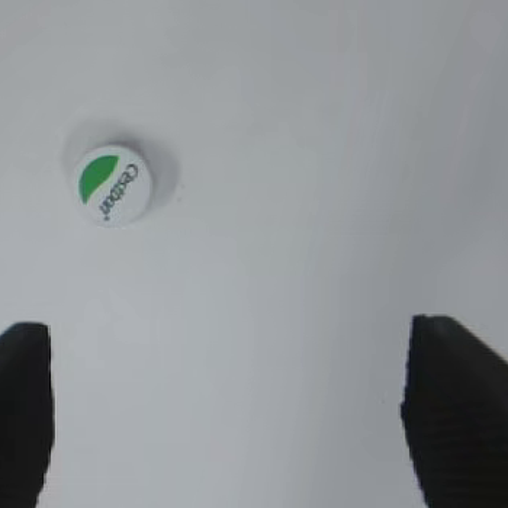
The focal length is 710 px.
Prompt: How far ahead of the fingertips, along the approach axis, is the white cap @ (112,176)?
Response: approx. 147 millimeters

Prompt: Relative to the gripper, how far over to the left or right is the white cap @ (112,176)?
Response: left: 41 millimeters

